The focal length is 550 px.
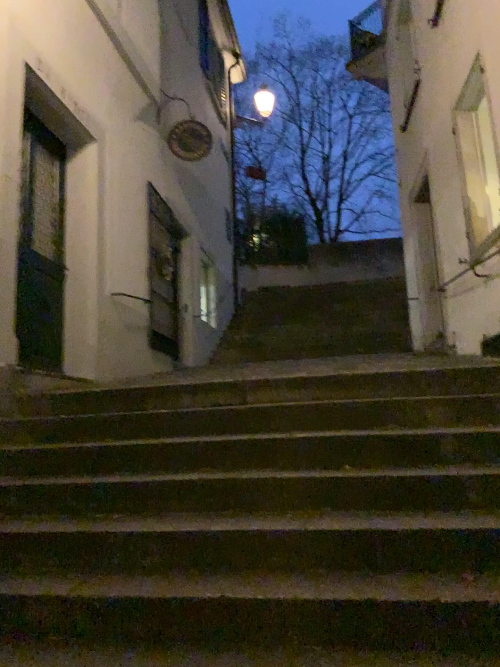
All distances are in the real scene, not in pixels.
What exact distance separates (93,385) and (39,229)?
188cm

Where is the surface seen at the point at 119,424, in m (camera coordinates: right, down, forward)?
(-0.75, 0.57, 3.22)

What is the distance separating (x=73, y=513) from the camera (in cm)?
252

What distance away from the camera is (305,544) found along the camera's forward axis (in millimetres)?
2189

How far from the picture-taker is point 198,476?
2738mm

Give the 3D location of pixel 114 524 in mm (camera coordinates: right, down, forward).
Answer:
(-580, 852, 2396)

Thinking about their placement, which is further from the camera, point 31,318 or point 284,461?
point 31,318

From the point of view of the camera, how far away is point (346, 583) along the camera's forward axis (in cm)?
193

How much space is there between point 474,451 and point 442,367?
0.78 meters

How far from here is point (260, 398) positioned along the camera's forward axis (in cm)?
334

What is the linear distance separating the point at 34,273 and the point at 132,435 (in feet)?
7.65

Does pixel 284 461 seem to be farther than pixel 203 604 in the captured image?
Yes

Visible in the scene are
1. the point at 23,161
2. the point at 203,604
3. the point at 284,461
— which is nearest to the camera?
the point at 203,604

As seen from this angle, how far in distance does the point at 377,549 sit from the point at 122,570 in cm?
99

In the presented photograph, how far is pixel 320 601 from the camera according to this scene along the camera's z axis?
1871 millimetres

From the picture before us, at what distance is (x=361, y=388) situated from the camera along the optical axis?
3.32 metres

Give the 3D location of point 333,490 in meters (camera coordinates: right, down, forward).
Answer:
(0.37, 0.72, 2.46)

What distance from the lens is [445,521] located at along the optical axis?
2.13 metres

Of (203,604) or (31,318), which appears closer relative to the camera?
(203,604)

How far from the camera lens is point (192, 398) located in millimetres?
3410

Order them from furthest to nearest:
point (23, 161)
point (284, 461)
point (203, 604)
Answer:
point (23, 161), point (284, 461), point (203, 604)

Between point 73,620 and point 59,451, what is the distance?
119cm

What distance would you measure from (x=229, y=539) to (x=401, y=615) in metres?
0.73
